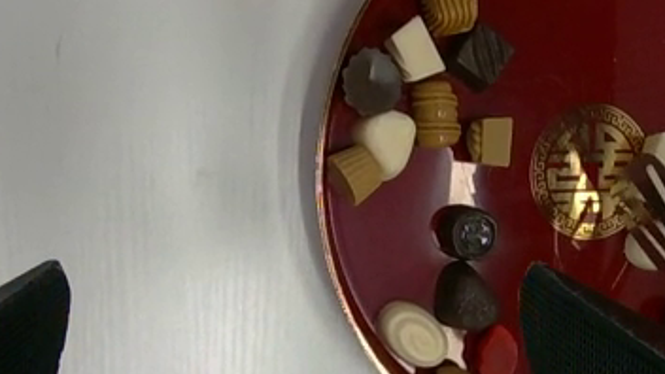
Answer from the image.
Would the red plate located at column 637, row 17 remain out ahead of the end effector after it moves 10 cm forward? Answer yes or no.
yes
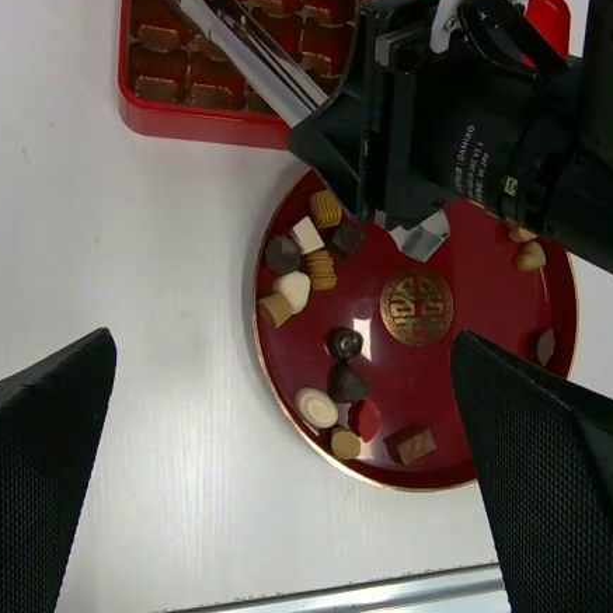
Would the round red plate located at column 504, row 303 remain out ahead of the end effector after it moves 40 cm forward? Answer yes or no.
no
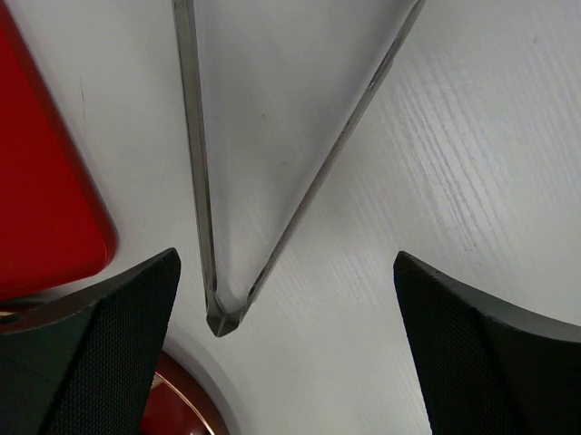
Would the red plate located at column 57, row 236 remain out ahead of the end effector after it moves 3.5 cm forward? Answer yes or no.
yes
